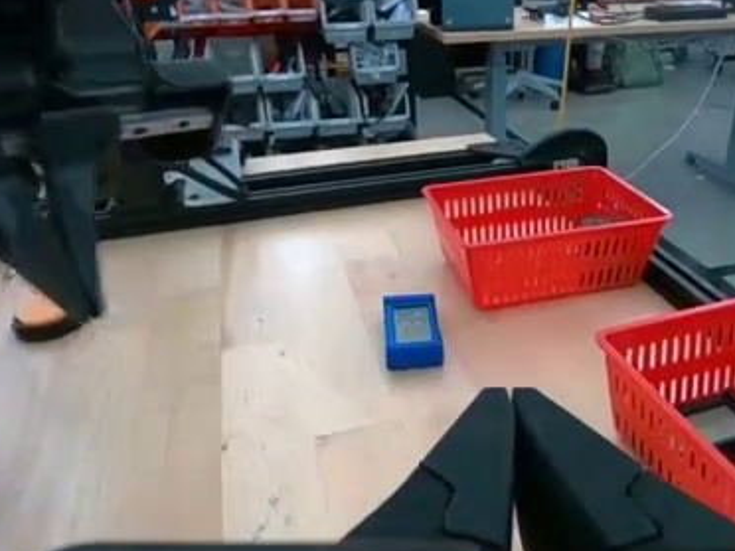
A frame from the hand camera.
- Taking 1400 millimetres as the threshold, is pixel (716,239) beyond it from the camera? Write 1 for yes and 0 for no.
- 1
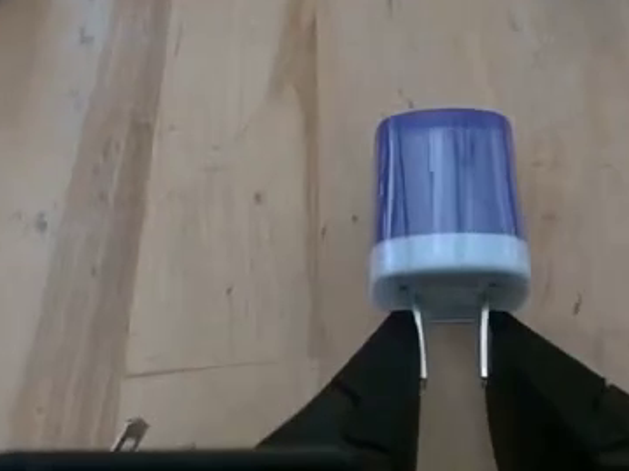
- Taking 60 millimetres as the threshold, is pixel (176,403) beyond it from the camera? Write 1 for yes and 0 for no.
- 1
